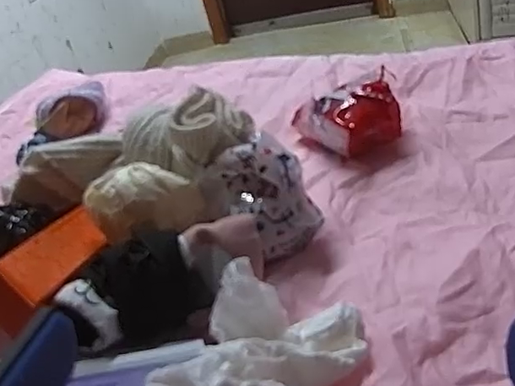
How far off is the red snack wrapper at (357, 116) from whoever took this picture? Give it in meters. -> approximately 0.272 m
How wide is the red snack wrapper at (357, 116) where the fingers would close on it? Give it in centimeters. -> approximately 5.4 cm
